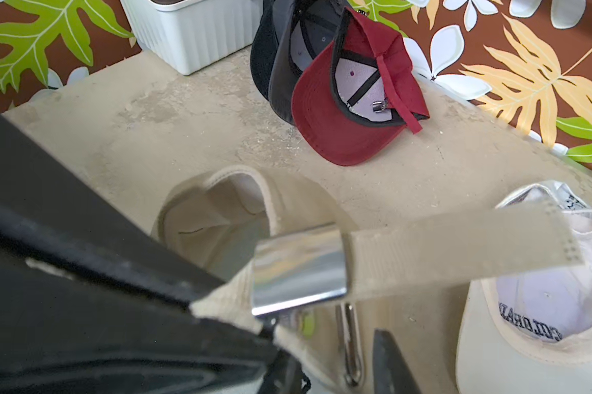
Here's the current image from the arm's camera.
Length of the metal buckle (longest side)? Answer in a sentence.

At full length, the metal buckle measures close to 20 mm.

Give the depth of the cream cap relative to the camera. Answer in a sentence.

The photo places the cream cap at a depth of 353 mm.

